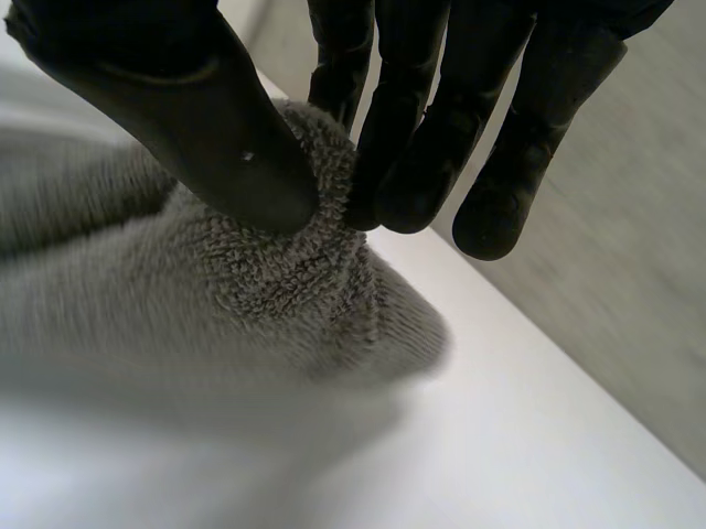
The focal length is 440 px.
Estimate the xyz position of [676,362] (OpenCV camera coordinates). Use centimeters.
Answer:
(41.2, 12.7, 54.1)

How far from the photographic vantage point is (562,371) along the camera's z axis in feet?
1.853

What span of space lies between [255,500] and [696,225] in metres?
0.573

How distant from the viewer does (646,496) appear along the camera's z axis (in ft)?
1.461

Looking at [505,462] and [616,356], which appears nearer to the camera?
[505,462]

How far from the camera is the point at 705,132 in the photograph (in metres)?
0.509

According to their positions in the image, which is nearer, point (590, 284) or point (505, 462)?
point (505, 462)

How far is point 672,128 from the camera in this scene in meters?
0.527

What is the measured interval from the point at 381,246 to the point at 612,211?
31.1 centimetres

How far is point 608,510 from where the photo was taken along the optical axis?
15.64 inches

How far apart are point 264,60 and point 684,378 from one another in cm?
93.3

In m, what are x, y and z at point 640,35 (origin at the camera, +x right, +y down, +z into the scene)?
(0.366, -0.283, 0.541)

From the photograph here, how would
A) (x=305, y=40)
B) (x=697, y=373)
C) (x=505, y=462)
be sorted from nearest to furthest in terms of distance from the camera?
(x=505, y=462), (x=697, y=373), (x=305, y=40)

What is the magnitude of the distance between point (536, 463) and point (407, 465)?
5.88 inches

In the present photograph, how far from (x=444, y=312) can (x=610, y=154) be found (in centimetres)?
30.8

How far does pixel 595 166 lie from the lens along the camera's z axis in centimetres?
58.0

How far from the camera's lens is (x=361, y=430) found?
0.340 metres

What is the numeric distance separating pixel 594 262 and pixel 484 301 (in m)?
0.154

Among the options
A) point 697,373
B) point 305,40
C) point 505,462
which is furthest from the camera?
point 305,40

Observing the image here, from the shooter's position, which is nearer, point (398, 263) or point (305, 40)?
point (398, 263)

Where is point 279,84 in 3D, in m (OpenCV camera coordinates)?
(-0.147, -0.375, 0.919)

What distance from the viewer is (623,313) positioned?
57.2 centimetres

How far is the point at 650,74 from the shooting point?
1.760ft
